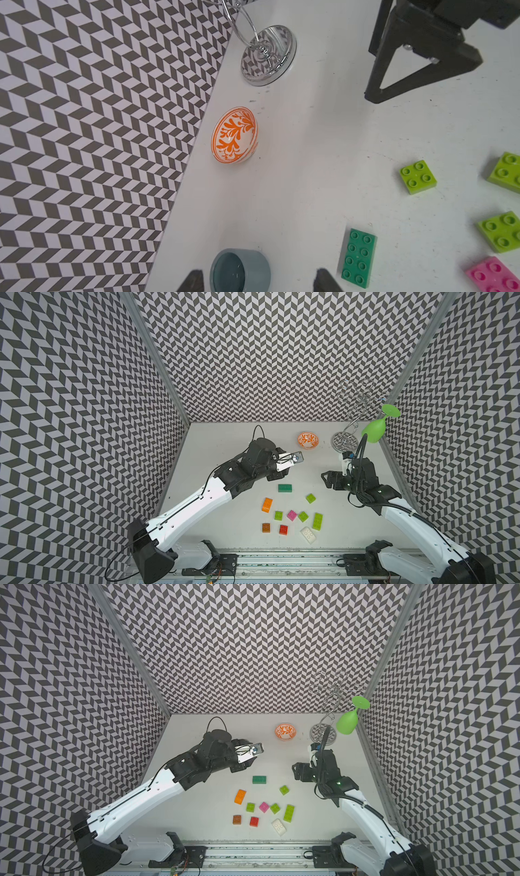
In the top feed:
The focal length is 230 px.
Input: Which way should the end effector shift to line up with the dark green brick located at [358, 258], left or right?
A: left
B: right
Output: B
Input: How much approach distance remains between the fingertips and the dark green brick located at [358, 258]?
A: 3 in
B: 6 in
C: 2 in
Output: B
